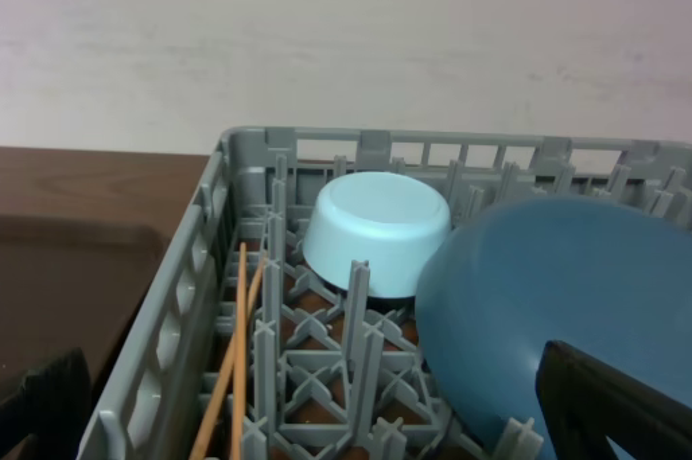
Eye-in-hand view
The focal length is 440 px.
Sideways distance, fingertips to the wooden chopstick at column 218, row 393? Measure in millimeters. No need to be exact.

58 mm left

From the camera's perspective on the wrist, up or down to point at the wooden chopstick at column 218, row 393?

down

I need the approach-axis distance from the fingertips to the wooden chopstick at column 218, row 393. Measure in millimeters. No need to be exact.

approx. 120 mm

